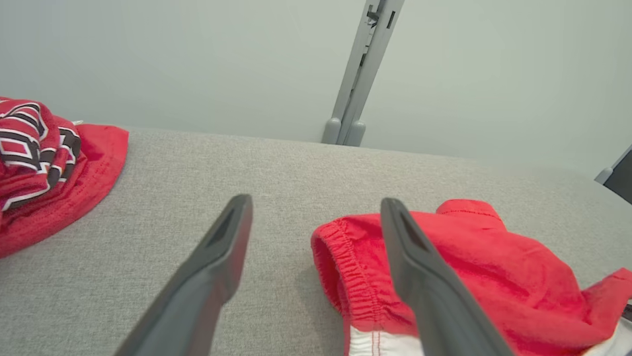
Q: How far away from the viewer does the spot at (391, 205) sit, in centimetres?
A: ~9.8 centimetres
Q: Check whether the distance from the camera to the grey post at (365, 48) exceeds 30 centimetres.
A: Yes
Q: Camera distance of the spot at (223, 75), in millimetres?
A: ~698 millimetres
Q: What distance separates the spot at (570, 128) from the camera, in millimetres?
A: ~988 millimetres
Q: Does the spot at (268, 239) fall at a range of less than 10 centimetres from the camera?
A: No
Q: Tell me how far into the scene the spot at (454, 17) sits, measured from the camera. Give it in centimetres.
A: ~73.3 centimetres
